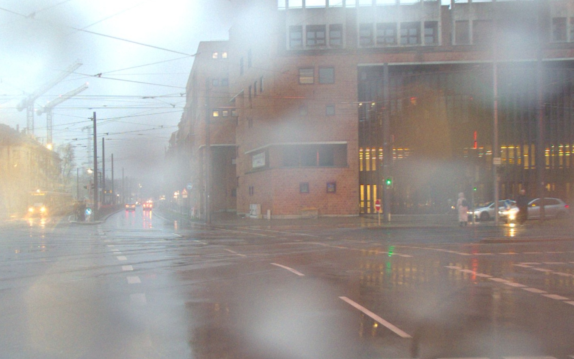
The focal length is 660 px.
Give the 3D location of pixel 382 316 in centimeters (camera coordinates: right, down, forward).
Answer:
(130, 177, 896)

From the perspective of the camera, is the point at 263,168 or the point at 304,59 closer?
the point at 304,59

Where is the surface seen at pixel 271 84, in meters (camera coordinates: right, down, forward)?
(-1.39, -8.17, 59.42)

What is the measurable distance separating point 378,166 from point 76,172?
25990 mm

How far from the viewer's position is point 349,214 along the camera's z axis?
58.9 meters

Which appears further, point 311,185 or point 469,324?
point 311,185

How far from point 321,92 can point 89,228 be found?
23.5m

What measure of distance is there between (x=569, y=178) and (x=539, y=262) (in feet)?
143

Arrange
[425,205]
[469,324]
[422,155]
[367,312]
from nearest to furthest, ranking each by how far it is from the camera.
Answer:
[469,324], [367,312], [425,205], [422,155]

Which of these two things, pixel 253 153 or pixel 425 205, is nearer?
pixel 425 205

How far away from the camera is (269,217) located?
59409 millimetres

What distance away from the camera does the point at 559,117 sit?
5598cm

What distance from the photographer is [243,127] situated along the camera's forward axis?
74.0m

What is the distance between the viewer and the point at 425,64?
195 ft

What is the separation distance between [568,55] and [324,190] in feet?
78.9

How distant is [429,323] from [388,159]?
4305 centimetres

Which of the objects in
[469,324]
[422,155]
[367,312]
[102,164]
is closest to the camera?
[469,324]

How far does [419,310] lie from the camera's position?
9445 millimetres

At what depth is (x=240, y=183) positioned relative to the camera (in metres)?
74.2

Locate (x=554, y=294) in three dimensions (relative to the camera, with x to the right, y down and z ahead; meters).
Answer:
(4.43, 1.82, 11.01)

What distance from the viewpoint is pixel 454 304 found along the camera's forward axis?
9.84m

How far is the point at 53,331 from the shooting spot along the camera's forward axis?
776 cm

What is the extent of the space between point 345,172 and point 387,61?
33.3 ft
